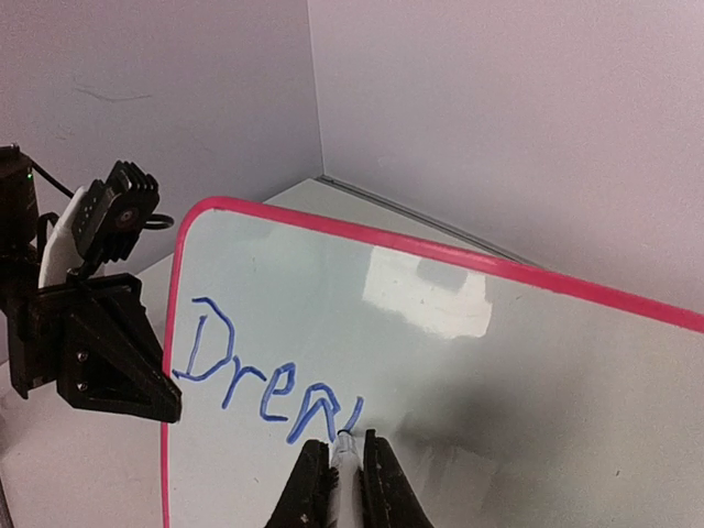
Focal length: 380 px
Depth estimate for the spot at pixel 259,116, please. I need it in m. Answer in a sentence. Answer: From where the picture was taken, the spot at pixel 259,116 is about 0.619 m away.
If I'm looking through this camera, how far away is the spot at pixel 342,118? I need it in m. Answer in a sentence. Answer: The spot at pixel 342,118 has a depth from the camera of 0.671 m.
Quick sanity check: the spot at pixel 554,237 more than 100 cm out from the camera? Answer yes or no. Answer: no
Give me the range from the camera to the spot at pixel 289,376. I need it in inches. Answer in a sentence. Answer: The spot at pixel 289,376 sits 5.8 in from the camera.
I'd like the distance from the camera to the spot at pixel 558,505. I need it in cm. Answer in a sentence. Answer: The distance between the lens and the spot at pixel 558,505 is 10.3 cm.
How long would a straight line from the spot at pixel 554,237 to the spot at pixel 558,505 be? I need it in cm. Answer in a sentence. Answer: The distance of the spot at pixel 554,237 from the spot at pixel 558,505 is about 46.5 cm.
